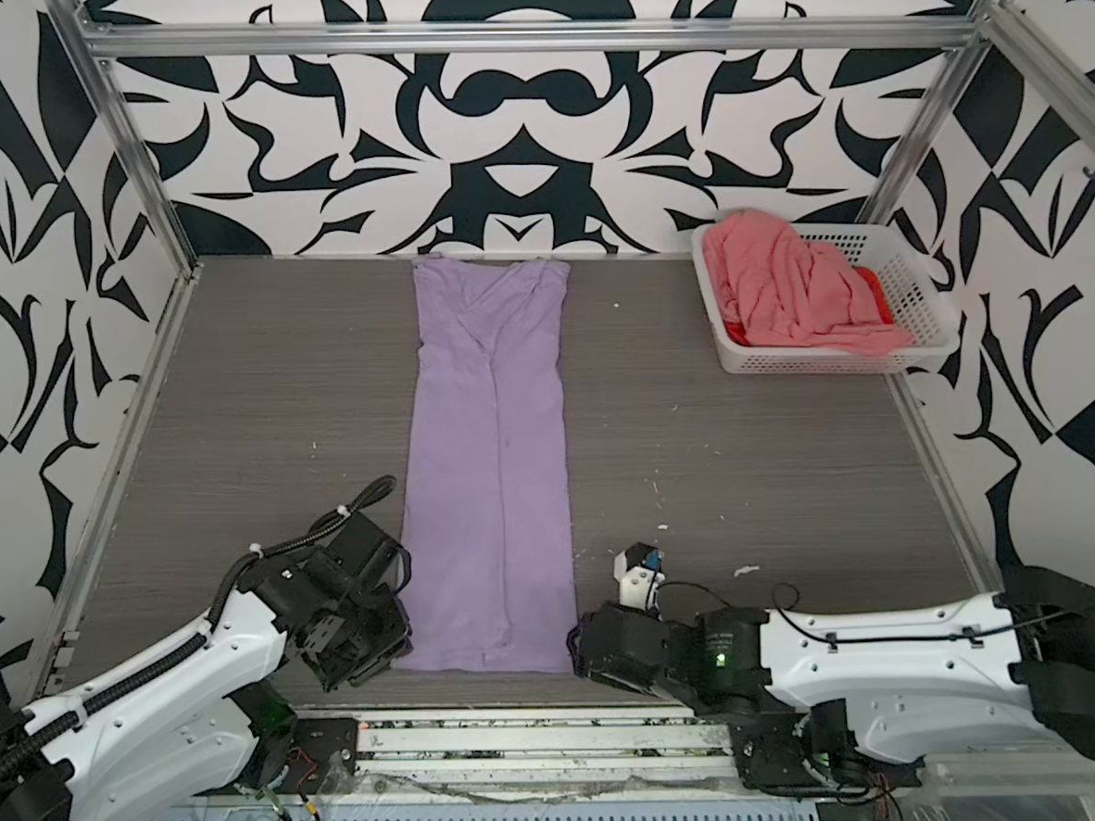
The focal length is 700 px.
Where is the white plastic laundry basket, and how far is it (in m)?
(915, 304), 1.077 m
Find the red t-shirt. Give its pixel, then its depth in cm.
(884, 306), 109.3 cm
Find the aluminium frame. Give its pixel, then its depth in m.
(966, 31), 0.946 m
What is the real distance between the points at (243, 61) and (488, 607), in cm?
80.8
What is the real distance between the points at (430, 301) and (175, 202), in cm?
46.7
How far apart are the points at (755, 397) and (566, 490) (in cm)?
32.8
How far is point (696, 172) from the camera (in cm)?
116.1
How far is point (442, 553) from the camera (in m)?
0.890
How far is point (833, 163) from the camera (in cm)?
113.5
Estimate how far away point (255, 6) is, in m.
0.937
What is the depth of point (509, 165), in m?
1.130
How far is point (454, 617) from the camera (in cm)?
83.9
